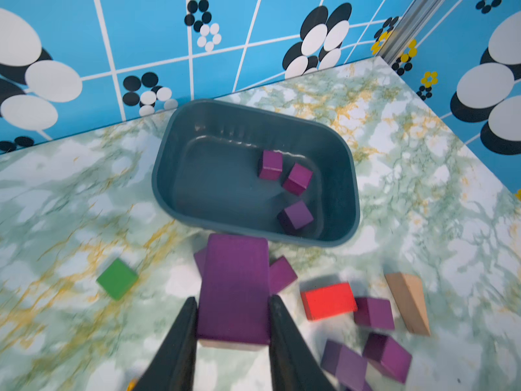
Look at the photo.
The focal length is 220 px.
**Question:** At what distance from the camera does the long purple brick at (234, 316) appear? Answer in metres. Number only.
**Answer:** 0.088

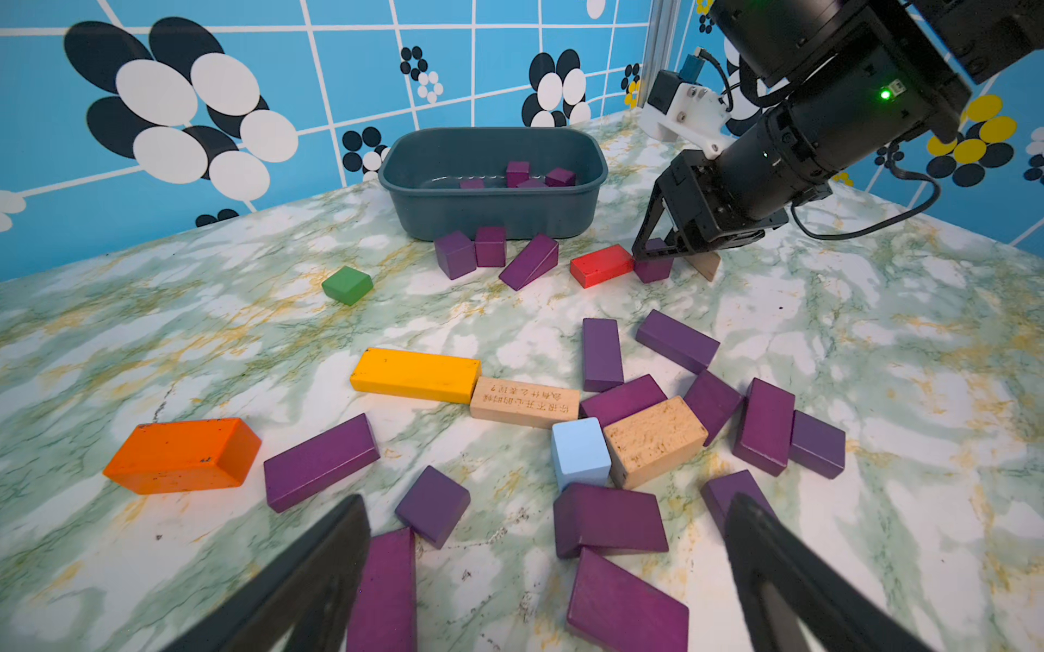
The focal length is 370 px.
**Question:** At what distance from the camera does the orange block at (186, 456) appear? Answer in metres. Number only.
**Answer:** 0.209

